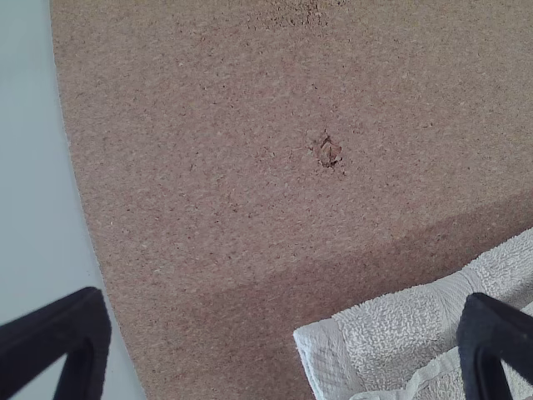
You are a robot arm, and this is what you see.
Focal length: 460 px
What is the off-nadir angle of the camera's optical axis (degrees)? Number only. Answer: 2
